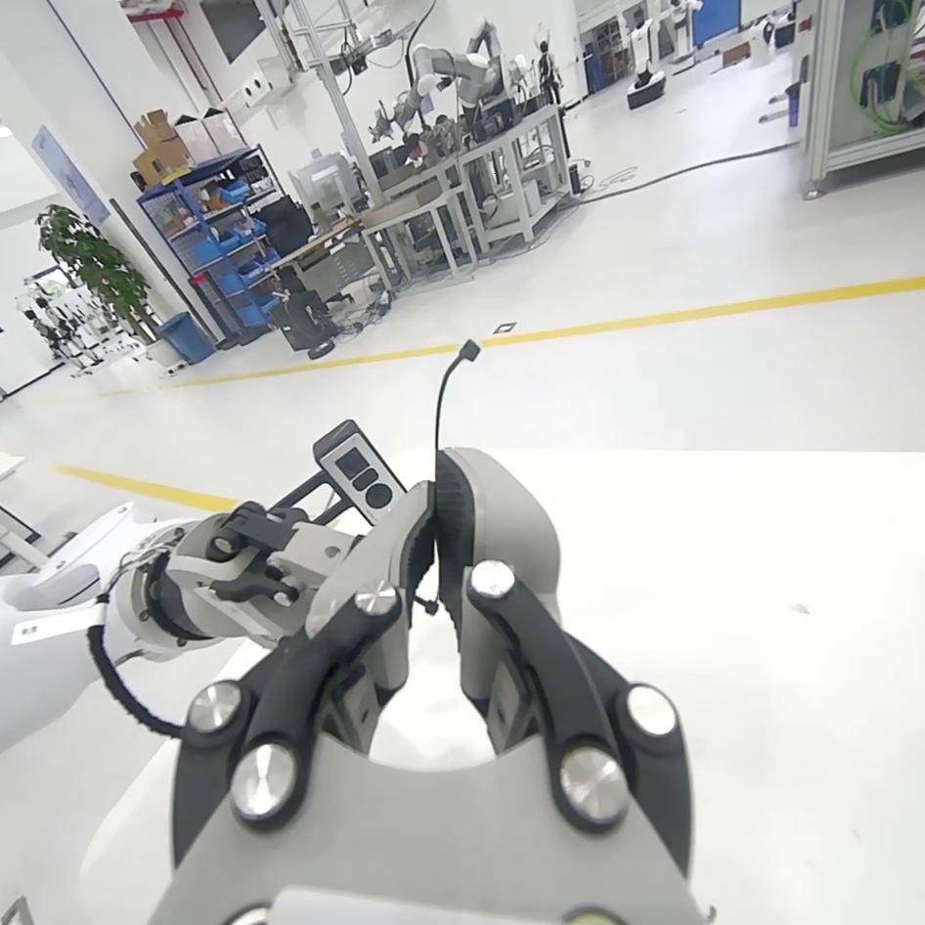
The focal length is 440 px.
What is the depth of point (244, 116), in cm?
500.2
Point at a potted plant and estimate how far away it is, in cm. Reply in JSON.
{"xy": [79, 247], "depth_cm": 436.9}
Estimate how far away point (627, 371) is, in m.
1.893
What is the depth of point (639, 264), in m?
2.615
